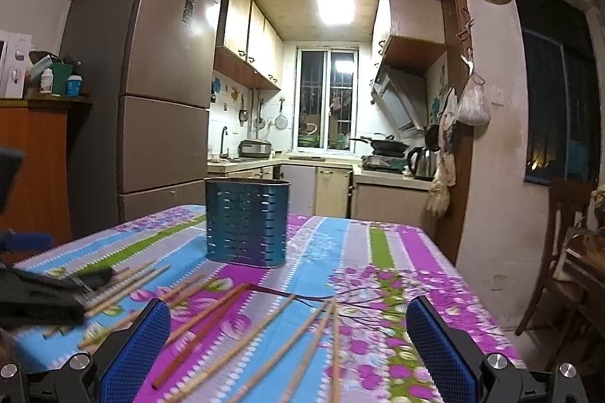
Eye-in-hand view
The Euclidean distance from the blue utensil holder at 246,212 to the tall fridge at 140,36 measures 850 millimetres.
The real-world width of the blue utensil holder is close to 137 millimetres.
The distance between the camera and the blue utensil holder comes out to 468 millimetres.
